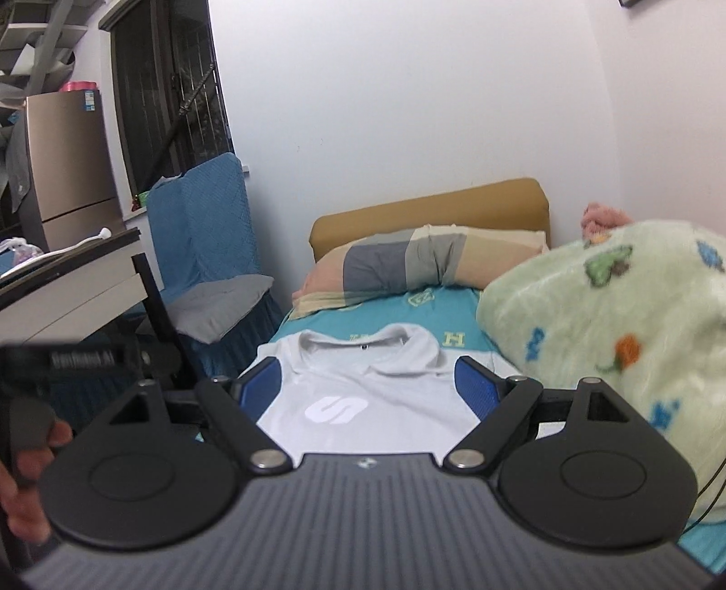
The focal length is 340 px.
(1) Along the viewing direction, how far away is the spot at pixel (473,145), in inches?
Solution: 38.9
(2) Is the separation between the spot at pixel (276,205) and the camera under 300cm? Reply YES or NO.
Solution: YES
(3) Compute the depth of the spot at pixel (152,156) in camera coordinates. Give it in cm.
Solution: 154.3
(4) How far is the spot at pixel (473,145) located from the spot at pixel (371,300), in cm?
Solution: 61.6
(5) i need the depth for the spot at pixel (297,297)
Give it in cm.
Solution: 86.7
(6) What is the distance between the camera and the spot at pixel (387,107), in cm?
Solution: 102.9
